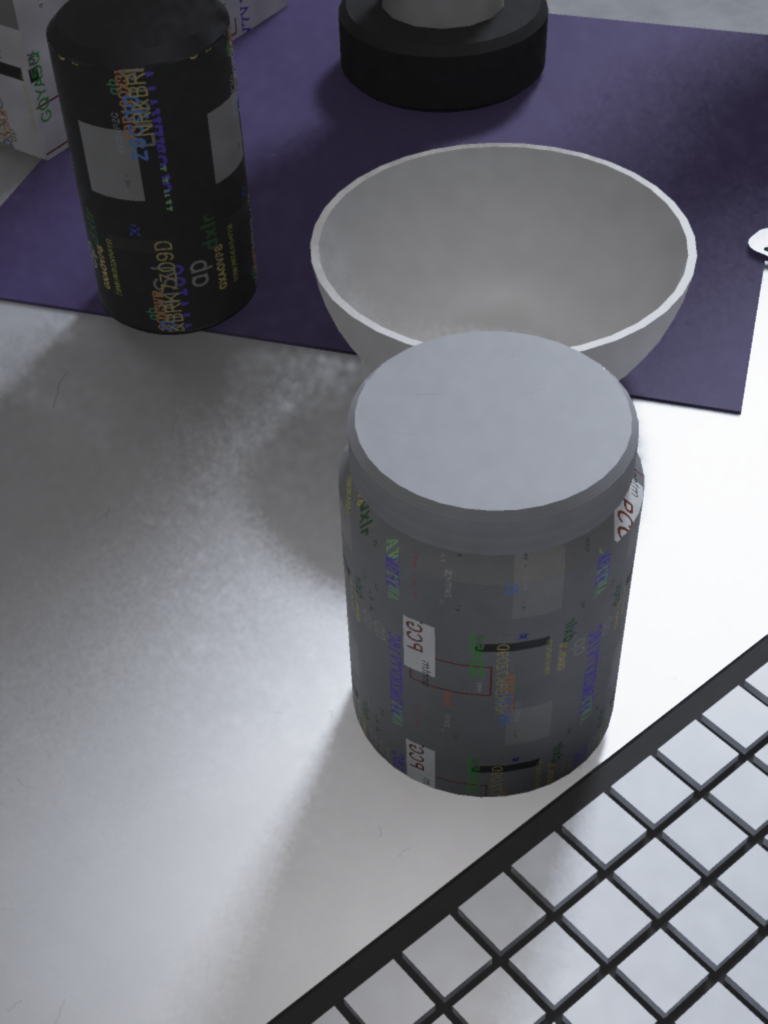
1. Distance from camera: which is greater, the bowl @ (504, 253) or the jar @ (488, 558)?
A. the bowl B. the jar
A.
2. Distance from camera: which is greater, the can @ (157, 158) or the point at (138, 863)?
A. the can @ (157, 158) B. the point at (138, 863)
A.
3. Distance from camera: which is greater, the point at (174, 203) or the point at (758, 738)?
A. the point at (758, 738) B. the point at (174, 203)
B.
